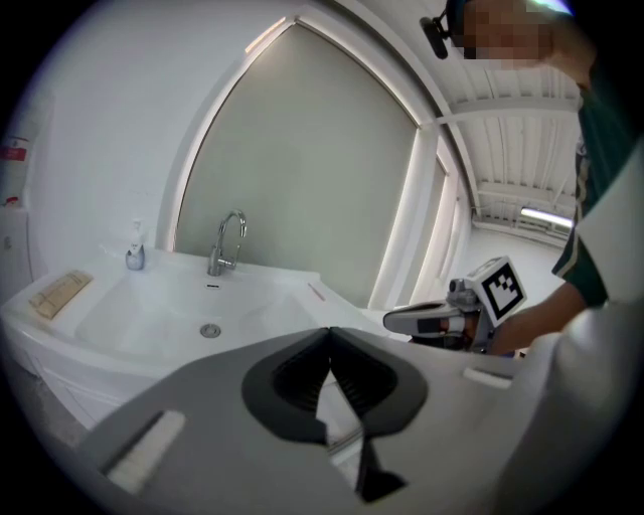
What's the distance between the basin at (191, 312) and the surface at (361, 229) in millimeters?

1099 mm.

Given 250 mm, is the basin at (191, 312) nearer the camera than that? Yes or no?

No.

How far off is the surface at (368, 218) from whoever took this picture in millimeters?

1133 mm.

Distance of the surface at (281, 170) from the lens in millimeters?

707 mm.

Say the depth of the surface at (387, 192). (Unit: millimeters)

1180 mm.

distance camera the surface at (350, 301)
(Unit: millimeters)

1272 mm.

Tell me the distance from the camera to the surface at (361, 229). (Unit: millimeters)

1118 mm.

